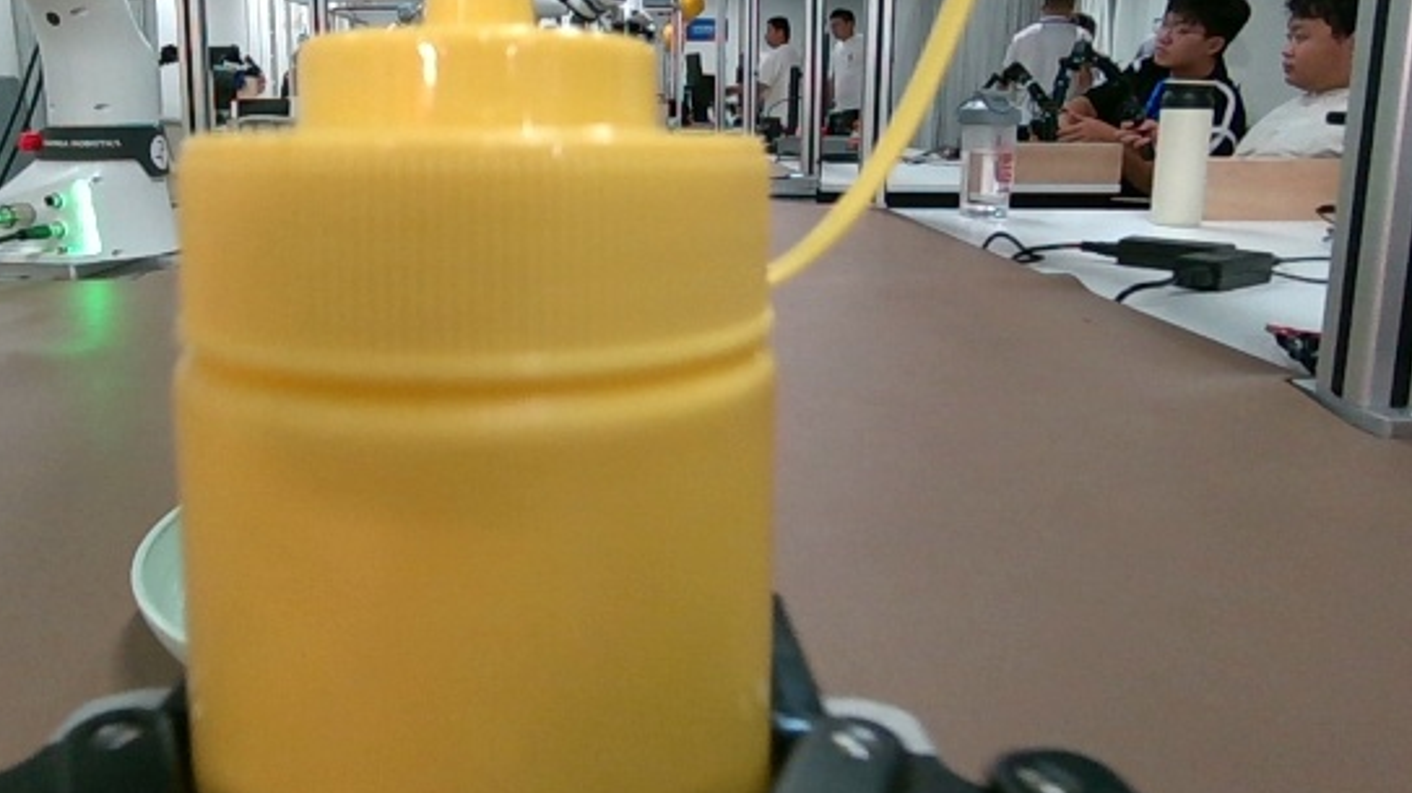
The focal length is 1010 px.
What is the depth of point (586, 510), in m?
0.083
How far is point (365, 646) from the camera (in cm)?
8.3
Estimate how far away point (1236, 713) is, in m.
0.279
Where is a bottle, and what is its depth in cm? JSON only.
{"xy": [474, 393], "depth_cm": 8.0}
